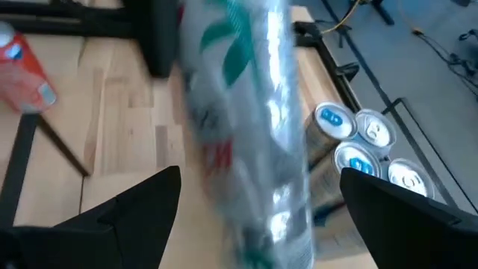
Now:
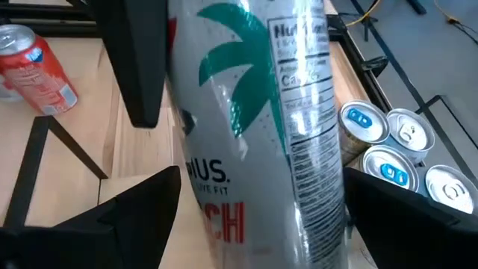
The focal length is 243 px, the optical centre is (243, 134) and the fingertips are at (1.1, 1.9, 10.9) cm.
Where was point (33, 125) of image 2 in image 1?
[20, 123]
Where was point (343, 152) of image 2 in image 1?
[317, 147]
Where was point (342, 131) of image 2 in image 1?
[316, 128]
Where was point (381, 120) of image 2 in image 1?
[350, 119]
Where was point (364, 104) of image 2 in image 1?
[335, 105]
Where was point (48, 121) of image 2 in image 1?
[35, 119]
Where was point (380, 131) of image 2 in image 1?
[349, 129]
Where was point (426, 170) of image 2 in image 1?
[389, 164]
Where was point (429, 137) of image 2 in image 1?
[392, 134]
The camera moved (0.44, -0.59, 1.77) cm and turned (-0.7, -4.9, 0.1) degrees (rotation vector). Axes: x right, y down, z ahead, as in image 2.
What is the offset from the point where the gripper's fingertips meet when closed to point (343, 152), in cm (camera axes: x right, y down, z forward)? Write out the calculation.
In image 1: (317, 147)
Lens distortion: small
With the camera's turn undone = (317, 147) rotated by (0.7, 4.9, -0.1) degrees = (340, 144)
Parallax in y = 144 - 152 = -8 px, too small to triangulate
Depth: about 24.7 cm
Right of the camera = (x - centre x) * depth / focal length = (343 - 243) * 24.7 / 243 = 10.2 cm
Down from the camera = (y - centre y) * depth / focal length = (152 - 134) * 24.7 / 243 = 1.8 cm
Offset = (right, down, depth) - fingertips = (10.2, 1.8, 24.7) - (1.1, 1.9, 10.9) = (9.1, -0.1, 13.8) cm
If I closed now, would that point be between the fingertips? no
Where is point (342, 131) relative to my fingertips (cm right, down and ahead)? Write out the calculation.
In image 1: (316, 128)
Lens distortion: small
With the camera's turn undone = (316, 128) rotated by (0.7, 4.9, -0.1) degrees = (339, 125)
Parallax in y = 125 - 131 = -6 px, too small to triangulate
Depth: about 23.7 cm
Right of the camera = (x - centre x) * depth / focal length = (342 - 243) * 23.7 / 243 = 9.7 cm
Down from the camera = (y - centre y) * depth / focal length = (131 - 134) * 23.7 / 243 = -0.3 cm
Offset = (right, down, depth) - fingertips = (9.7, -0.3, 23.7) - (1.1, 1.9, 10.9) = (8.6, -2.2, 12.8) cm
If I closed now, would that point be between the fingertips? no
